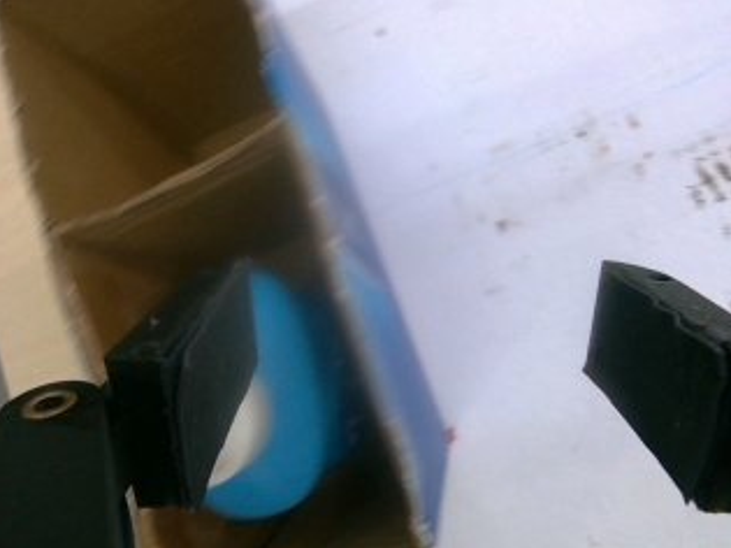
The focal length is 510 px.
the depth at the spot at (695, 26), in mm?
307
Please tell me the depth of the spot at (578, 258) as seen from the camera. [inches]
12.1
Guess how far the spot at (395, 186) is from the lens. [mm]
330
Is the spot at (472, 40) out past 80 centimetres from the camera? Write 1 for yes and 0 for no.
0
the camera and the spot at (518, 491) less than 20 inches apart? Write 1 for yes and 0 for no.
1
